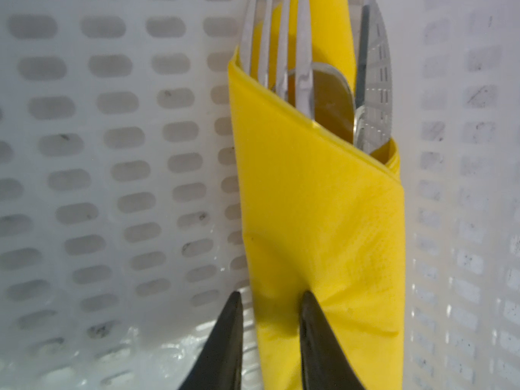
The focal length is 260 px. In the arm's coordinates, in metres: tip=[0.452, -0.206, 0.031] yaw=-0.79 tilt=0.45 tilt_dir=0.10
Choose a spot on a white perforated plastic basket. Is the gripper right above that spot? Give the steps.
White perforated plastic basket: pixel (80, 264)
Where the gripper would land: (271, 310)
Error right in the image ~ -0.061 m
Error up in the image ~ 0.021 m
Image right, in the arm's axes = (cos(yaw), sin(yaw)) = (cos(-0.79), sin(-0.79)) = (0.704, -0.710)
Image up, in the arm's axes = (-sin(yaw), cos(yaw)) = (0.710, 0.704)
Move = error right * image right + error up * image up = -0.061 * (0.704, -0.710) + 0.021 * (0.710, 0.704) = (-0.028, 0.058) m
New position = tip + move = (0.452, -0.206) + (-0.028, 0.058) = (0.424, -0.148) m
Distance to move = sqrt((-0.028)**2 + 0.058**2) = 0.064 m
Lined up (within 0.02 m)? 0.064 >= 0.02, so no
